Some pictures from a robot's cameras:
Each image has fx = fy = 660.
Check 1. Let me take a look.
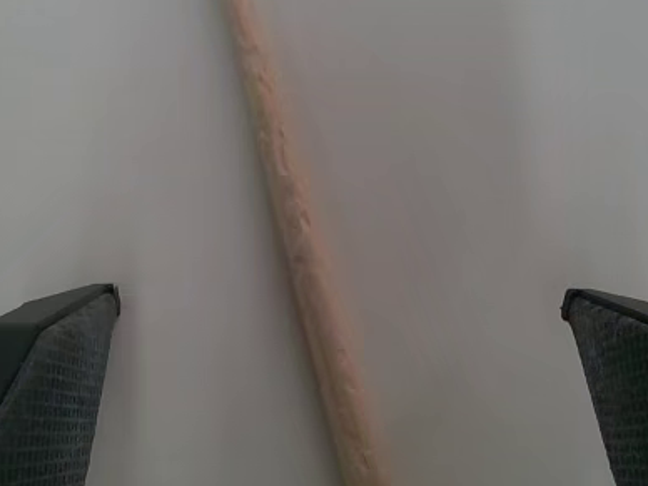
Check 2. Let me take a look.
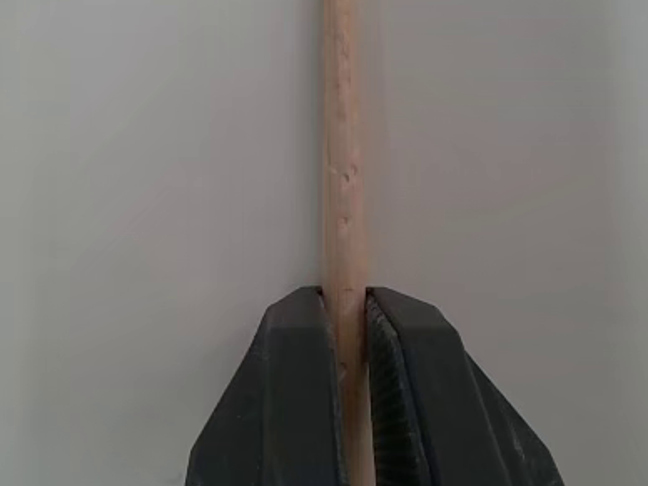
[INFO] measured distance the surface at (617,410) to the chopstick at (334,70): 6.9 cm
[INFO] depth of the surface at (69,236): 10.1 cm
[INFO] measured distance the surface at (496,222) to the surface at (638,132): 3.1 cm
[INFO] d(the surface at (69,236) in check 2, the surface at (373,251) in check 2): 4.8 cm
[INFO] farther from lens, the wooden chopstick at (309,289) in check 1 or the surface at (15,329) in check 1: The wooden chopstick at (309,289) in check 1
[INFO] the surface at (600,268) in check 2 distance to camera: 10.9 cm
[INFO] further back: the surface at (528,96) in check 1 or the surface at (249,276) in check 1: The surface at (528,96) in check 1
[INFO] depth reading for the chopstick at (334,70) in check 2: 10.6 cm
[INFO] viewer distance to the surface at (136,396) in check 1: 10.1 cm
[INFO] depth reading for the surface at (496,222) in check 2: 10.8 cm
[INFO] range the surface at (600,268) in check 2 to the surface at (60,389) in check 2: 8.8 cm
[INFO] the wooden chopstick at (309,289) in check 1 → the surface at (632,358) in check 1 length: 4.8 cm
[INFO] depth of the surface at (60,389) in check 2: 9.8 cm
